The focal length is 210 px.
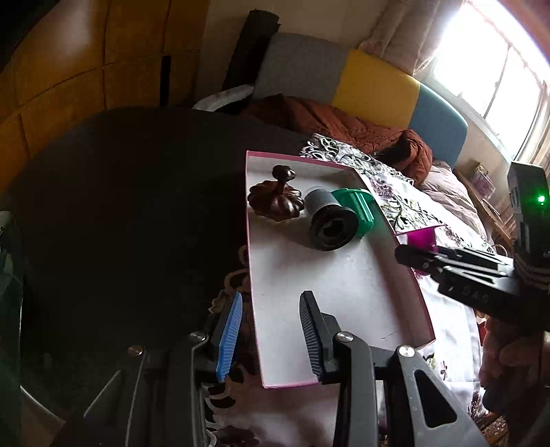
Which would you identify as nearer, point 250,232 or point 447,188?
point 250,232

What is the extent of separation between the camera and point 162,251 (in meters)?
0.195

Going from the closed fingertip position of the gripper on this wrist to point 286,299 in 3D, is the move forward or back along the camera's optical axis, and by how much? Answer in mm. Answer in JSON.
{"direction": "forward", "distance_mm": 58}

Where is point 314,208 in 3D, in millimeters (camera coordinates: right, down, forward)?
(47, -34, 222)

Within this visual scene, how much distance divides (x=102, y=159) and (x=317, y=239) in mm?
381

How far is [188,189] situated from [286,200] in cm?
13.2

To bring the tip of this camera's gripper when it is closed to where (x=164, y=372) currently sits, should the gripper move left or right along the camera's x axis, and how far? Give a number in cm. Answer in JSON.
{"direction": "left", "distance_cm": 4.0}

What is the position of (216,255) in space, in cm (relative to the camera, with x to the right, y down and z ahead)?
(-5.4, 1.5, 20.6)

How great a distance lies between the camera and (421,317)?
0.582ft

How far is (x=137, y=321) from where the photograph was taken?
0.146 meters

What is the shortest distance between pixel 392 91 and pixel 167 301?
108.7cm

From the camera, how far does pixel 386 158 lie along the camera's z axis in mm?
609

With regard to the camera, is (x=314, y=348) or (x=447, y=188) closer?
(x=314, y=348)

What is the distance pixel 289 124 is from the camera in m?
0.641

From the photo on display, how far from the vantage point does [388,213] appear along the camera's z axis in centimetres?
33.2

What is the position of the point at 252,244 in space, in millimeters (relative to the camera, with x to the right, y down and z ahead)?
(-18, 5, 219)

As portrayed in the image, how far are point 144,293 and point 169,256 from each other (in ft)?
0.149

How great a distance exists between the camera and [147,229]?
20.6 cm

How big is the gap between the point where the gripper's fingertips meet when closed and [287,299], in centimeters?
6.3

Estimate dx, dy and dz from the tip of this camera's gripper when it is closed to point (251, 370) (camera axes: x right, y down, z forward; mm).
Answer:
(-15, 67, 12)

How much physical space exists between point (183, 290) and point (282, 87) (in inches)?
37.90

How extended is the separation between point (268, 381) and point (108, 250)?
7.94 inches

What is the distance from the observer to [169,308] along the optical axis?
161mm

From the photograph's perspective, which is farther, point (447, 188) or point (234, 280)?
point (447, 188)

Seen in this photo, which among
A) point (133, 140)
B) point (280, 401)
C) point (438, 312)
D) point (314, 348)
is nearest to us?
point (314, 348)

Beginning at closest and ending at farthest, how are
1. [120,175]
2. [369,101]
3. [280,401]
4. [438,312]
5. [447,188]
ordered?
[280,401] → [438,312] → [120,175] → [447,188] → [369,101]

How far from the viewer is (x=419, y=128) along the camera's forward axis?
28.01 inches
